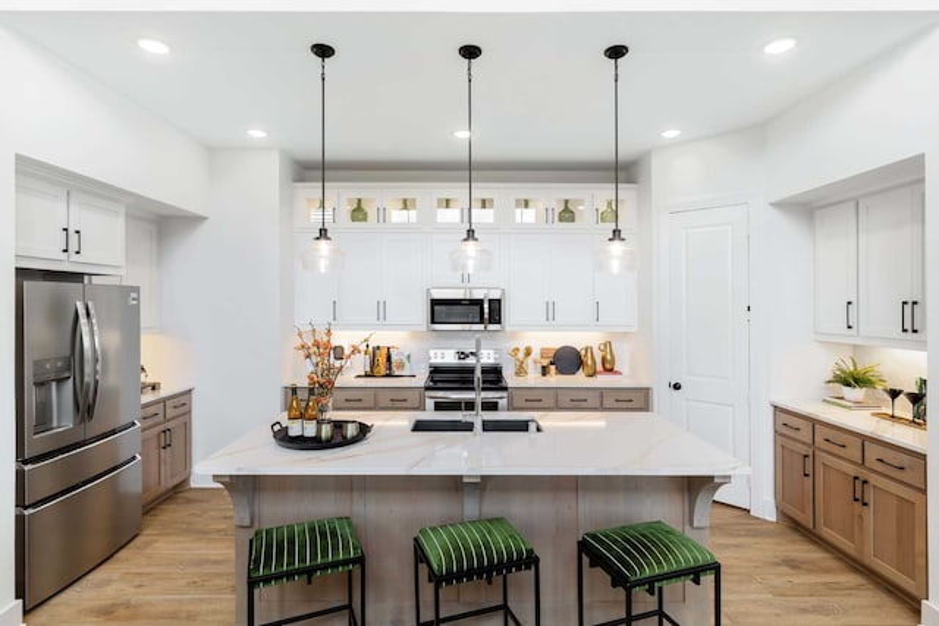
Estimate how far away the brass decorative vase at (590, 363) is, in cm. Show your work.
Opposite edges: (588, 345), (589, 377)
Physical size: about 28.9 cm
Size in pixels = sqrt((589 - 588)^2 + (377 - 345)^2) = 32 px
Focal length: about 520 px
Distance = focal length * physical size / size in pixels = 520 * 28.9 / 32 = 469.6 cm
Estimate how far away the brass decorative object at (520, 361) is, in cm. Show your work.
Opposite edges: (519, 347), (519, 377)
Physical size: about 28.0 cm
Size in pixels = 377 - 347 = 30 px
Distance = focal length * physical size / size in pixels = 520 * 28.0 / 30 = 485.3 cm
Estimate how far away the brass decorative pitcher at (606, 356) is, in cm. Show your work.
Opposite edges: (604, 340), (609, 373)
Physical size: about 30.8 cm
Size in pixels = sqrt((609 - 604)^2 + (373 - 340)^2) = 33 px
Distance = focal length * physical size / size in pixels = 520 * 30.8 / 33 = 485.3 cm
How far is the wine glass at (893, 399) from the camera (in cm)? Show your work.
Opposite edges: (888, 387), (895, 417)
Physical size: about 18.2 cm
Size in pixels = sqrt((895 - 888)^2 + (417 - 387)^2) = 31 px
Distance = focal length * physical size / size in pixels = 520 * 18.2 / 31 = 305.3 cm
